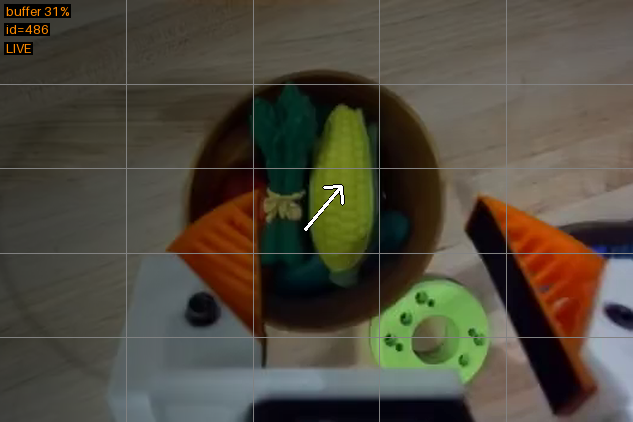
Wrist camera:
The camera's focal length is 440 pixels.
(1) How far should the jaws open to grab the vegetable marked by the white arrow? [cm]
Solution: 3.7
